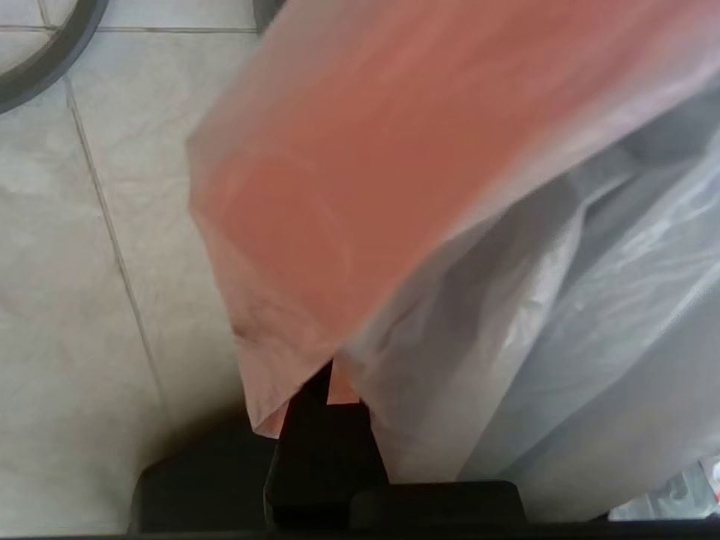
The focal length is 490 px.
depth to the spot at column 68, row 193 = 0.334 m
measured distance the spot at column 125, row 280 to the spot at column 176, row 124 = 0.144 m
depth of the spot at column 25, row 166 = 0.314 m
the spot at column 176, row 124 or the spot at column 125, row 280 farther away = the spot at column 125, row 280
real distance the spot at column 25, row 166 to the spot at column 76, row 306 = 0.127 m
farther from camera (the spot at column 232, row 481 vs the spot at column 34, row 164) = the spot at column 232, row 481
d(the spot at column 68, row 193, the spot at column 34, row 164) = 0.027 m
